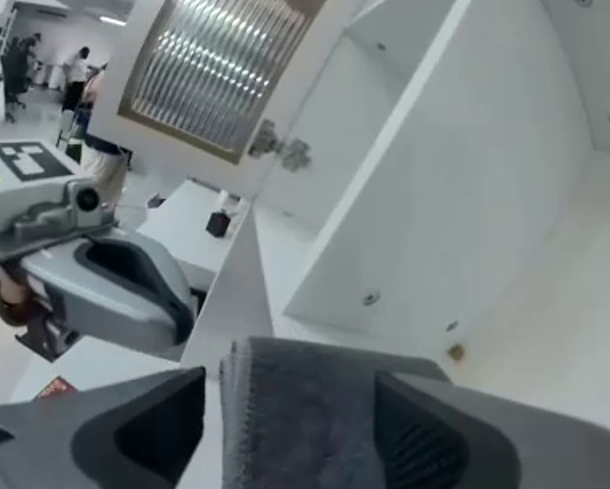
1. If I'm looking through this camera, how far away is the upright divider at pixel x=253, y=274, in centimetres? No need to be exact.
Roughly 48 cm
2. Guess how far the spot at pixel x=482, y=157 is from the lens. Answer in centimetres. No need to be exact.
Roughly 14 cm
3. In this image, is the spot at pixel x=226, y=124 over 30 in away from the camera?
No
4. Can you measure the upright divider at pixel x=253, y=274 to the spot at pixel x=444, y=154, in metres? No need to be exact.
Roughly 0.41 m
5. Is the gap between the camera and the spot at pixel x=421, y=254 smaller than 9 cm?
No
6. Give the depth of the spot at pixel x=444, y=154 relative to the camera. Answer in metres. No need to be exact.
Roughly 0.13 m
